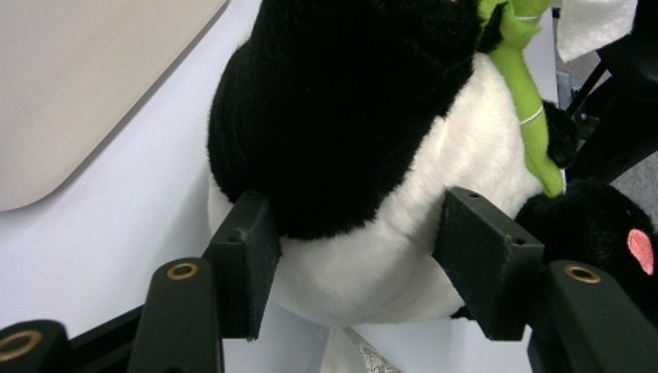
**Question:** I need to know if the spot at pixel x=494, y=201 is closer than 15 centimeters to the camera.
**Answer:** Yes

**Question:** If I'm looking through this camera, how far away is the spot at pixel x=439, y=230?
**Answer:** 9.7 centimeters

**Question:** Please tell me the depth of the spot at pixel x=323, y=143 as seen from the camera.
**Answer:** 8.7 centimeters

**Question:** What's the depth of the spot at pixel x=408, y=90 in this frame?
**Answer:** 8.2 centimeters

